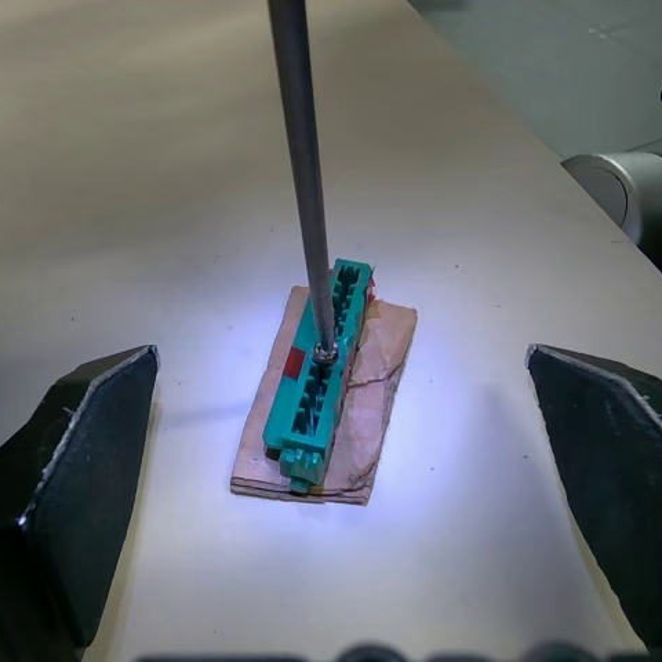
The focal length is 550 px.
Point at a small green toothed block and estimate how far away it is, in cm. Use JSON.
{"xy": [306, 407], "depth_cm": 9.8}
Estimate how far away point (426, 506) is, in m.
0.10
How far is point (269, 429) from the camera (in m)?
0.10
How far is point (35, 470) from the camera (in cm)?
6.2
